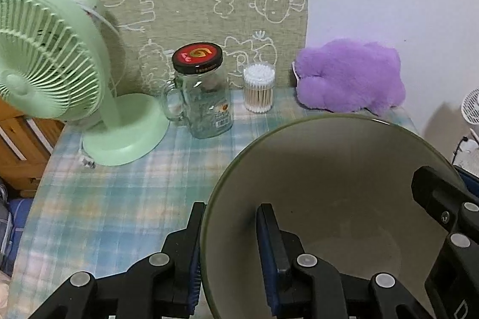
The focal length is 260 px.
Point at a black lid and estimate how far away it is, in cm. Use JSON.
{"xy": [198, 58], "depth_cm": 33.6}
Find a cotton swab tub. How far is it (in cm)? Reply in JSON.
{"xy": [259, 89], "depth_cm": 41.8}
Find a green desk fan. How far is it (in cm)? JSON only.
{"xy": [41, 57], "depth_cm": 19.9}
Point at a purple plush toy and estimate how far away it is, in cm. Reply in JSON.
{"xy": [349, 77], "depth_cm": 39.9}
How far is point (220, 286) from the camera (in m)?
0.08
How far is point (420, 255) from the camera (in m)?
0.10
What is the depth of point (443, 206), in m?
0.08
